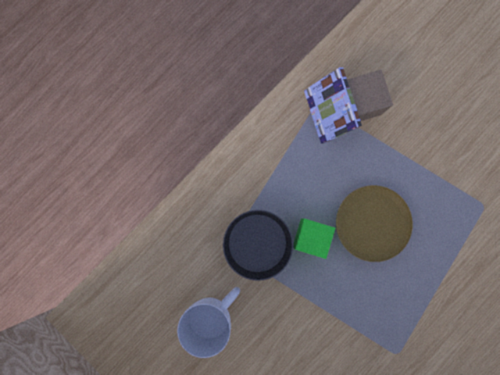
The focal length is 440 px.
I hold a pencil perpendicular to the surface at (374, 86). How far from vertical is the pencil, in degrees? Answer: 0
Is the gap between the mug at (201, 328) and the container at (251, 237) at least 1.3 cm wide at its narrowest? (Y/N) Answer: Y
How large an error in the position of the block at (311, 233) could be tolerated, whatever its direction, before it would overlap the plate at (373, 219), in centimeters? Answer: 0.8
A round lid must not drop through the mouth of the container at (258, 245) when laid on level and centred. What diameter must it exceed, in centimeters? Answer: 10.9
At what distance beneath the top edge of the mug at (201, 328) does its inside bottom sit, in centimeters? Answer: 8.5
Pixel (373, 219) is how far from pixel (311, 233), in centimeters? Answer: 12.7
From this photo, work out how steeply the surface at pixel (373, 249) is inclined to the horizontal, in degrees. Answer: 0
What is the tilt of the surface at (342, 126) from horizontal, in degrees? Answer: 57
